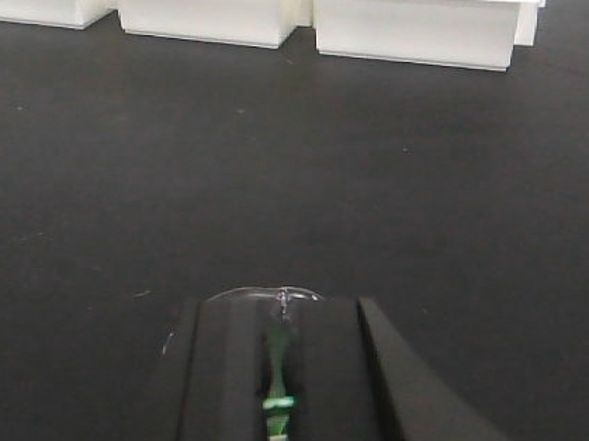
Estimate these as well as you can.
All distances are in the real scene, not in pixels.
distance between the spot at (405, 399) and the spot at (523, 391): 16.9 centimeters.
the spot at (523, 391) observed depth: 24.2 centimeters.
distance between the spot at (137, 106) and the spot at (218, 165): 9.3 centimeters.
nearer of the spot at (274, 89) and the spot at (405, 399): The spot at (405, 399).
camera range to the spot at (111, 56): 49.3 centimeters.
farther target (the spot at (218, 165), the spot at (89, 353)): The spot at (218, 165).
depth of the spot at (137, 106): 42.8 centimeters.
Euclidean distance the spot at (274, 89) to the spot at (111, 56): 13.4 centimeters.
